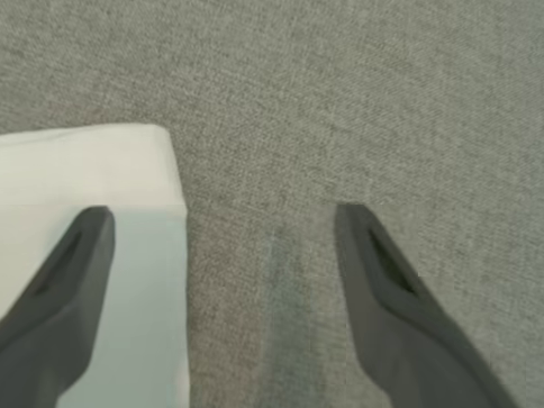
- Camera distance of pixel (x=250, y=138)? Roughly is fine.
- 6 inches
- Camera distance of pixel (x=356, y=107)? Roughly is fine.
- 6 inches
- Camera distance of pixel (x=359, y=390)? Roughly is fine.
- 6 inches
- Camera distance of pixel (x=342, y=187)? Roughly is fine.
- 6 inches
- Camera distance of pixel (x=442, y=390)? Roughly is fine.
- 3 inches
